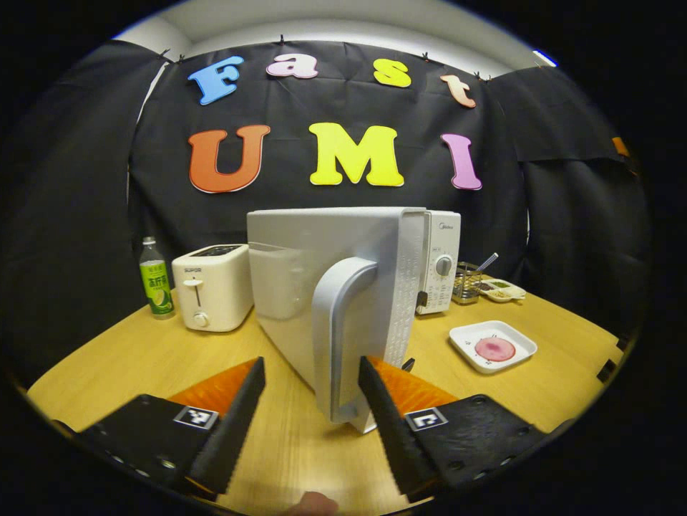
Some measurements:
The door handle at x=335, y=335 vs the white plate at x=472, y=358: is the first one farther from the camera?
Nope.
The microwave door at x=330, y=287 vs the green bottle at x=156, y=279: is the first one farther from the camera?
Nope.
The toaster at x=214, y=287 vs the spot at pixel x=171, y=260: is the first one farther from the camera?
Nope.
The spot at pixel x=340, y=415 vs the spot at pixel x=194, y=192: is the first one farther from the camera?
Nope.
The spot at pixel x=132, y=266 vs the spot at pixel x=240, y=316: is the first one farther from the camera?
Yep.
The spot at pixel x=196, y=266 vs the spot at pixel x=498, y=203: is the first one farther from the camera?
Nope.
